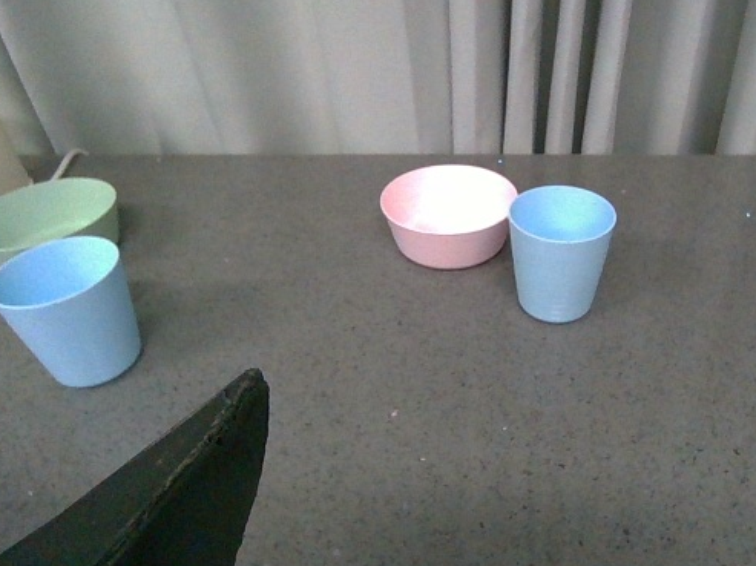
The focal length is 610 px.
[request] Tell me how long the blue cup at pixel 74,335 is, end to end.
[reply] Roughly 10.1 centimeters.
[request] Tell me how far into the scene the blue cup at pixel 74,335 sits, measured from the camera.
[reply] Roughly 38.3 centimeters.
